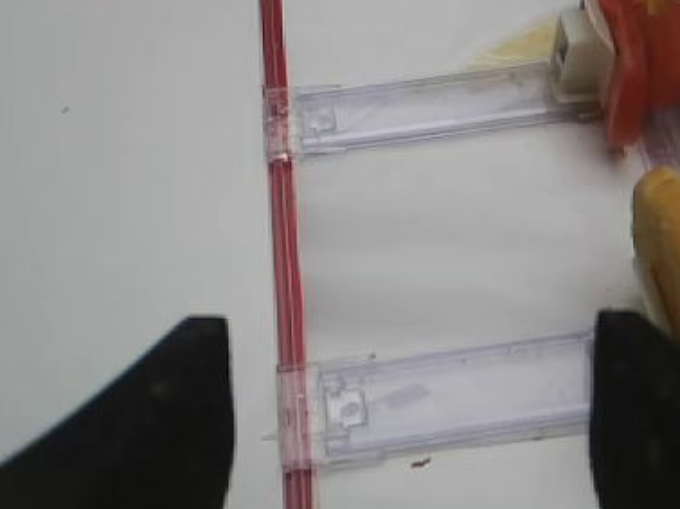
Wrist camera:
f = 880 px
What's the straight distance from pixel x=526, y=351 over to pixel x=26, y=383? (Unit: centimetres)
That's roughly 18.6 cm.
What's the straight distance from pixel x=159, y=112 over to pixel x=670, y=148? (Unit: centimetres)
That's roughly 22.3 cm.
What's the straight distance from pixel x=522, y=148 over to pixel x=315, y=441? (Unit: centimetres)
That's roughly 14.9 cm.
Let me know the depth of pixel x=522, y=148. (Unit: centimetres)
Estimated at 37.1 cm.
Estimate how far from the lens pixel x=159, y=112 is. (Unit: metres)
0.397 m from the camera.
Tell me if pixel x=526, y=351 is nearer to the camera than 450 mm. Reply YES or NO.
YES
